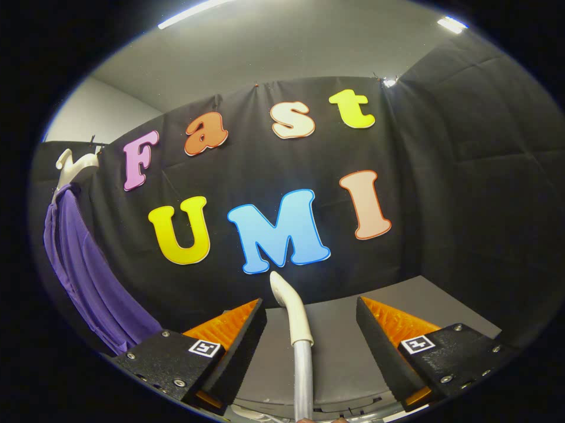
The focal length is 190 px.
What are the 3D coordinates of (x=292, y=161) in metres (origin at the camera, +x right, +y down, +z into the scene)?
(0.035, -0.227, 0.745)

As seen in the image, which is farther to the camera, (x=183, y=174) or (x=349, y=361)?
(x=183, y=174)

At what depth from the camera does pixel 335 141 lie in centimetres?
74.8

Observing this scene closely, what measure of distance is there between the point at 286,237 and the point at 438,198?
61.3 centimetres

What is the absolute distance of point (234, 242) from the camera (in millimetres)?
728

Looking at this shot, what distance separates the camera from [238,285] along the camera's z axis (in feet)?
2.352

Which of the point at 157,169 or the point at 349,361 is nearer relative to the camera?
the point at 349,361

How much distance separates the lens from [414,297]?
0.301 m

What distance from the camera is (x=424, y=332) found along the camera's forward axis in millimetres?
64

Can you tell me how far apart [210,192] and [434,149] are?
905mm

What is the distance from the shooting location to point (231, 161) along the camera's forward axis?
2.474 feet

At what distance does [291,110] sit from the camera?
2.530 ft

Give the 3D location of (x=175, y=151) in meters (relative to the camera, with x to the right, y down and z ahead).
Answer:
(-0.509, -0.323, 0.765)

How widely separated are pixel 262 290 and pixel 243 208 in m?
0.381

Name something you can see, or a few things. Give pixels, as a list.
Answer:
- purple garment (85, 265)
- white hanger (69, 168)
- silver tube (303, 376)

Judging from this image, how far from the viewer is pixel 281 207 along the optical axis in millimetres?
719

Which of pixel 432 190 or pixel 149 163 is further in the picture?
pixel 149 163

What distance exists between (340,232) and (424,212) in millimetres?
365
